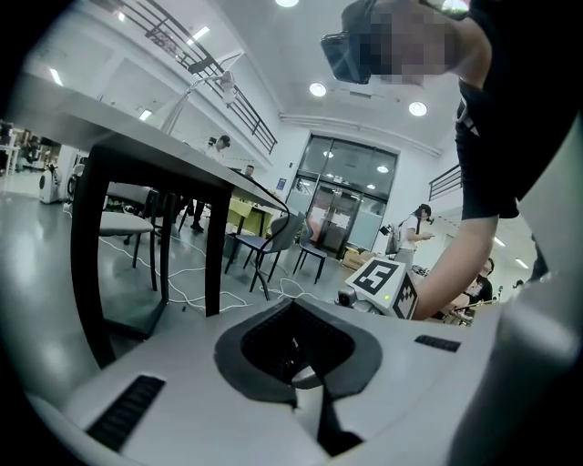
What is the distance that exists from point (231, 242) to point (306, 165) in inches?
179.09

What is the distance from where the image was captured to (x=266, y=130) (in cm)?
432.7

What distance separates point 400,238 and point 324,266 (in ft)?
6.430

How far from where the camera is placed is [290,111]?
454.2 cm

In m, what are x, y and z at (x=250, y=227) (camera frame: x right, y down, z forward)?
(-0.639, -0.074, 2.088)

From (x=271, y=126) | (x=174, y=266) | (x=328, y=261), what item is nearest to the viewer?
(x=174, y=266)

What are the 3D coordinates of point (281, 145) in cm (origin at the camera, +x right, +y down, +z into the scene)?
(-37.7, -354.3, 502.0)

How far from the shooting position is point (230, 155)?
4562 millimetres

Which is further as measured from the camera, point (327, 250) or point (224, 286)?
point (327, 250)

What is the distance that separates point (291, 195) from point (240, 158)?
2.387m

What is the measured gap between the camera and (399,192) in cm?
383.5

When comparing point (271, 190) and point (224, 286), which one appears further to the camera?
point (271, 190)

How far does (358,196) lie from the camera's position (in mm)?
4441

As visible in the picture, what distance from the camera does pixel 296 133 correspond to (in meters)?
4.852

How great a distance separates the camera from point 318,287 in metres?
1.790

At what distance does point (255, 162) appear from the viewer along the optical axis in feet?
15.252

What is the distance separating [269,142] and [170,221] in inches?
215.06
